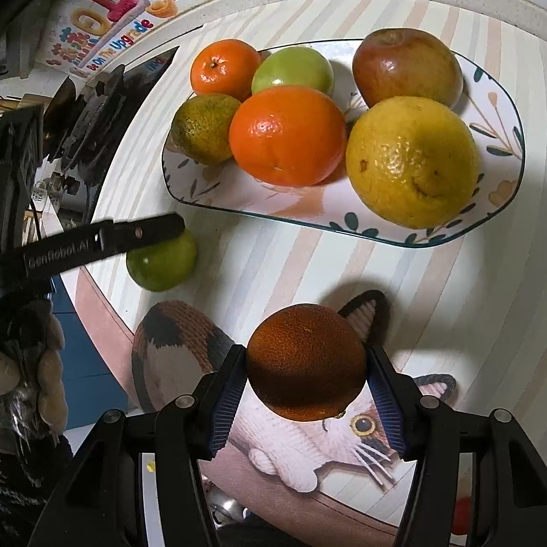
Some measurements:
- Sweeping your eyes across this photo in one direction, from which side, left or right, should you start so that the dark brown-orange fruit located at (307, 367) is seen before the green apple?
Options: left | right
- right
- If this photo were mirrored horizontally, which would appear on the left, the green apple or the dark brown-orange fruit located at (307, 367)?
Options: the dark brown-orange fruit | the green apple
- the dark brown-orange fruit
